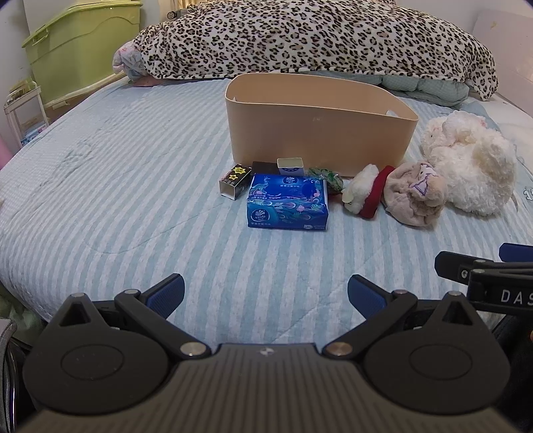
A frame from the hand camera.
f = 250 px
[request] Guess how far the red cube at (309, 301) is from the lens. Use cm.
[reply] Not in frame
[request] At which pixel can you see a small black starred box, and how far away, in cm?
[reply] (235, 182), 32.5cm
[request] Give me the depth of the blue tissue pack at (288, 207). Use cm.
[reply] 27.2
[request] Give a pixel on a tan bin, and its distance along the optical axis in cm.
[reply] (320, 133), 31.0cm
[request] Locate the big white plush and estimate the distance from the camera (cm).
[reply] (470, 163), 29.2cm
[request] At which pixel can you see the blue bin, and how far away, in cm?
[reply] No blue bin in view
